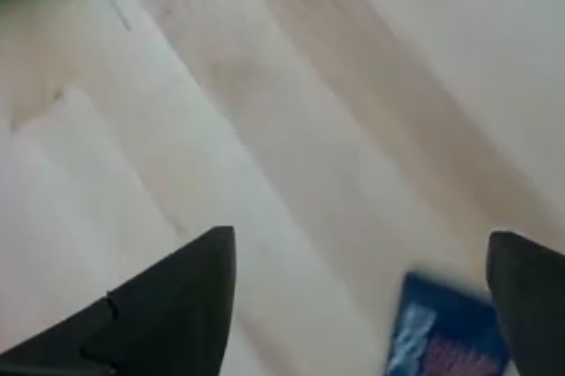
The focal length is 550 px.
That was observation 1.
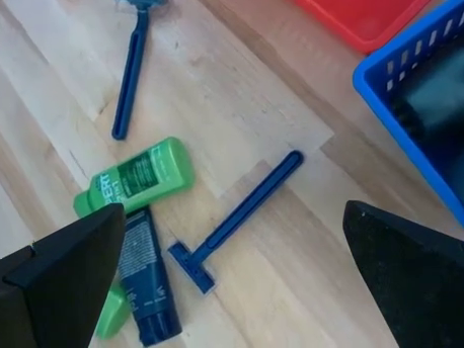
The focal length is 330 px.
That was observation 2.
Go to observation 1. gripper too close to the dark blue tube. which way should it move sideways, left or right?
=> left
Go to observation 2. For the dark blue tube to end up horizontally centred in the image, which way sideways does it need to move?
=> right
